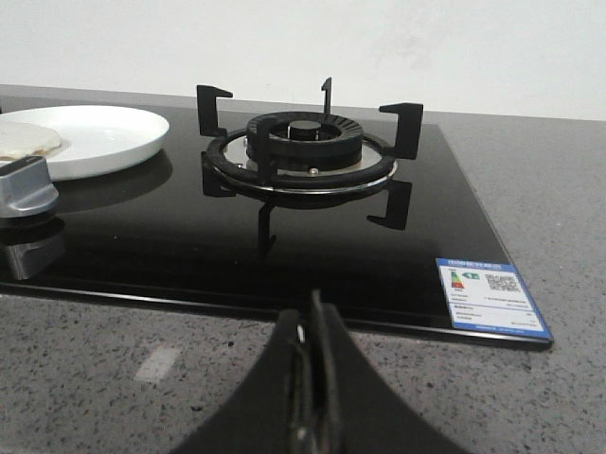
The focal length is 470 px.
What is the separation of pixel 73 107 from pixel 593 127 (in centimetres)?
65.0

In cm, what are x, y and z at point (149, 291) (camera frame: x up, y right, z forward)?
(-4.1, -8.1, 25.0)

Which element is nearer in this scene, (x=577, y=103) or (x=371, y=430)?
(x=371, y=430)

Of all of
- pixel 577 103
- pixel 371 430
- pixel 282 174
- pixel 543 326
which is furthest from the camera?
pixel 577 103

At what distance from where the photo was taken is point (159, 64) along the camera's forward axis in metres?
0.698

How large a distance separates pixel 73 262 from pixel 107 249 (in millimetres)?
21

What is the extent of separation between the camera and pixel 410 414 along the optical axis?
70 mm

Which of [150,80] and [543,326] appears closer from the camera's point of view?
[543,326]

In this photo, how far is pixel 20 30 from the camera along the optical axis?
69.7 cm

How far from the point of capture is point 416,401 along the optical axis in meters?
0.195

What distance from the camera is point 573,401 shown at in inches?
7.84

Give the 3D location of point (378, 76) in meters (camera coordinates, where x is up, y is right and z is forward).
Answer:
(0.201, 0.112, 0.672)

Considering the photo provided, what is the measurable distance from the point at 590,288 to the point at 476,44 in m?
0.461

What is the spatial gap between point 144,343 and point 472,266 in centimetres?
19.0

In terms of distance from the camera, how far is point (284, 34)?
0.660 m

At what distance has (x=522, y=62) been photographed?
2.116ft

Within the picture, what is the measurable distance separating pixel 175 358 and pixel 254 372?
0.143 m

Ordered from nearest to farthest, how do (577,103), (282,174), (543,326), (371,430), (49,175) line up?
(371,430) < (543,326) < (49,175) < (282,174) < (577,103)

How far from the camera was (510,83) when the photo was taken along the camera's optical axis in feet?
2.159

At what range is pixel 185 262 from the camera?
27.6 centimetres

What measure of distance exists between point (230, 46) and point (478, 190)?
16.95 inches

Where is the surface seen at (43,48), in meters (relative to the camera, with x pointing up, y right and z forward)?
(0.252, -0.386, 0.707)

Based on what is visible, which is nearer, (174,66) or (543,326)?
(543,326)
